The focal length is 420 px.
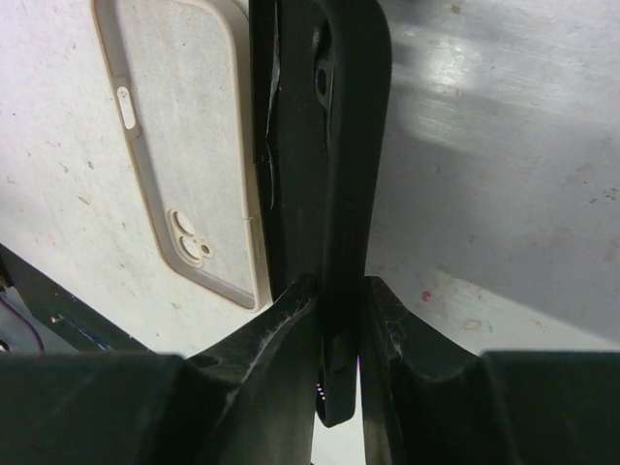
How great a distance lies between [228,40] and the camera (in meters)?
0.145

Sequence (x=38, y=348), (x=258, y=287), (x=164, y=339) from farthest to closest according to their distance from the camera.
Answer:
(x=38, y=348) → (x=164, y=339) → (x=258, y=287)

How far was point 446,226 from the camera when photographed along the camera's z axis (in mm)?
140

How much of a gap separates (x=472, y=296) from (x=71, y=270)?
377mm

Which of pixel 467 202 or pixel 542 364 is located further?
pixel 467 202

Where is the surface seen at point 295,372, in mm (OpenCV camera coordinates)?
(-3, 32, 96)

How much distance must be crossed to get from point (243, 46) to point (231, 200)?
7.7 centimetres

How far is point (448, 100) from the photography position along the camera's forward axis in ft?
0.387

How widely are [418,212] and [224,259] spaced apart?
4.94 inches

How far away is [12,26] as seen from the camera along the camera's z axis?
0.236 m

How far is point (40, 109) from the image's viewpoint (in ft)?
0.882

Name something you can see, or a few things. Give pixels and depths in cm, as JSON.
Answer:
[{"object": "black case", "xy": [340, 146], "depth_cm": 9.8}]

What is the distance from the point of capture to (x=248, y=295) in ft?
0.787

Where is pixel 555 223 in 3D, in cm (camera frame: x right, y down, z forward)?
(7.2, -0.3, 11.7)

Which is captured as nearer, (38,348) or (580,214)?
(580,214)

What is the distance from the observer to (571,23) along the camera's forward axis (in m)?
0.092

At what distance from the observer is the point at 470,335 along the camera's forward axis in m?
0.160

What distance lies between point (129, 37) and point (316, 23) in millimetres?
109
